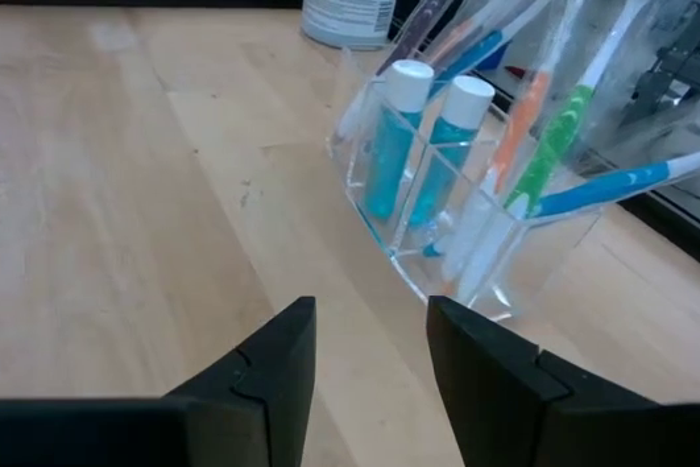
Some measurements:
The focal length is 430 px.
[request] left/right + up/down from the tool axis to the small blue bottle at (409, 77)
[millimetres]
[reply] 30 mm to the right, then 57 mm up
[request] Is the separation between the toothbrush at (622, 184) and the tool tip below 80 mm?
[reply] no
[request] How far ahead, along the approach direction, is the small blue bottle at (409, 77) from the gripper fingers, in millimetres?
[reply] 137 mm
